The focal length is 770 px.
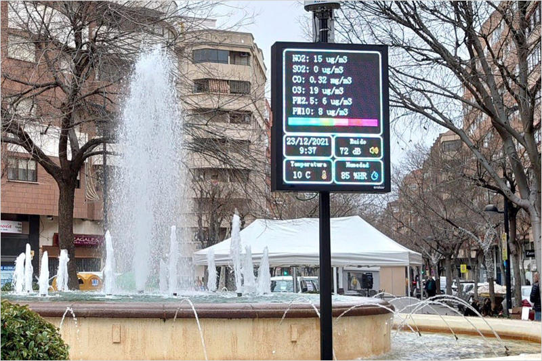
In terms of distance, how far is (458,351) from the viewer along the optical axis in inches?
461

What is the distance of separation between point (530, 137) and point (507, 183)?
12.7 metres

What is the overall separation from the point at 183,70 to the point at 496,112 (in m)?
7.84

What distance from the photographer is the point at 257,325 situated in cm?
965

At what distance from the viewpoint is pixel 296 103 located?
709cm

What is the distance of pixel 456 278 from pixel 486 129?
16610 millimetres

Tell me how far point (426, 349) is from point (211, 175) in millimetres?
16767

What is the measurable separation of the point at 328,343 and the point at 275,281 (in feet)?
62.7

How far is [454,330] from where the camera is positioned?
582 inches

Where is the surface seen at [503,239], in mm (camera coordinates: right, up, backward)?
(7345, -1860, -24312)

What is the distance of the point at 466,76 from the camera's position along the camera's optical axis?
1659 centimetres

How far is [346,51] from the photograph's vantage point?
7.24m

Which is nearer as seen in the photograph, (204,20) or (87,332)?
(87,332)

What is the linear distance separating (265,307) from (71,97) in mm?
8439

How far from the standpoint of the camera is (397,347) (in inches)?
481

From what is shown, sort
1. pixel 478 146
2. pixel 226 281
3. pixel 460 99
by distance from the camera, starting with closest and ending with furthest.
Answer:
1. pixel 460 99
2. pixel 478 146
3. pixel 226 281

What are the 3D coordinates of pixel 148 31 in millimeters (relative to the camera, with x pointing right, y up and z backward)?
(-2716, 3310, -17109)

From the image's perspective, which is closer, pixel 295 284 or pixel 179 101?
pixel 179 101

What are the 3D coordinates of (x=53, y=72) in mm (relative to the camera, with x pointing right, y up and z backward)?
(-4648, 2313, -16438)

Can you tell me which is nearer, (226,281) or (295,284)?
(295,284)

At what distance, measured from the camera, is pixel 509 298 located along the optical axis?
2314 centimetres

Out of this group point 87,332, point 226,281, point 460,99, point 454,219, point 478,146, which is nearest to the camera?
point 87,332

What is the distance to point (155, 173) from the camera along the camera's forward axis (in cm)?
1705
